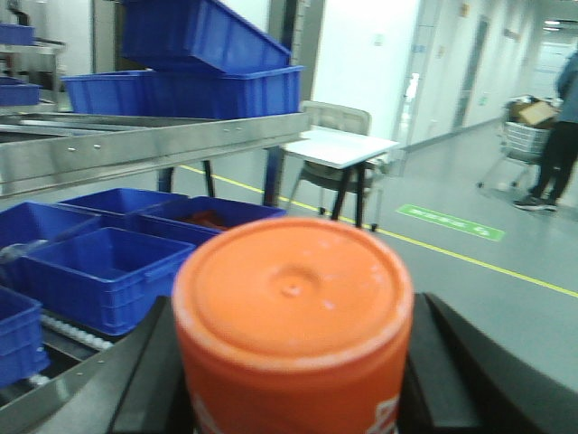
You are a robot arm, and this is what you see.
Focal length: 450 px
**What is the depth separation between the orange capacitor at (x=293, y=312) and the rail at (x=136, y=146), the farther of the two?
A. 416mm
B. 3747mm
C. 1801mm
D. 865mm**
D. 865mm

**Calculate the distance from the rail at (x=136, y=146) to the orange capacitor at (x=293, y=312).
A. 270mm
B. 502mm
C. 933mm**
C. 933mm

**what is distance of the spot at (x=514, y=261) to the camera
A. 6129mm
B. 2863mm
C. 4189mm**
C. 4189mm

